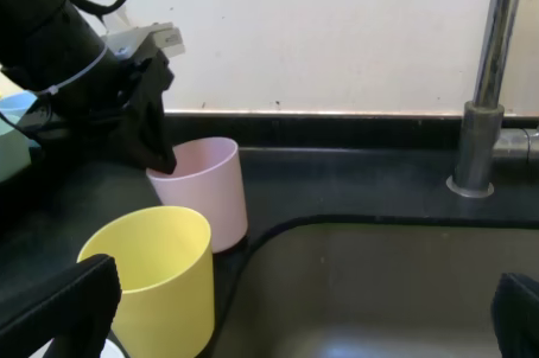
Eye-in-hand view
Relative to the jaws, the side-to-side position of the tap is 0.175 m right.
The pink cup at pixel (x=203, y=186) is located 0.216 m from the end effector's fingertips.
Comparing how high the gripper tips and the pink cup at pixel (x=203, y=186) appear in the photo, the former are lower.
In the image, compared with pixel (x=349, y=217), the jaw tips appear lower.
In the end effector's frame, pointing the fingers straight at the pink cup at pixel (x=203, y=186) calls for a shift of 0.082 m left and 0.091 m down.
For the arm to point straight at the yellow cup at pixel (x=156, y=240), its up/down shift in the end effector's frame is 0.106 m down.
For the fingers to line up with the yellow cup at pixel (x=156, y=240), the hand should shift 0.106 m left.
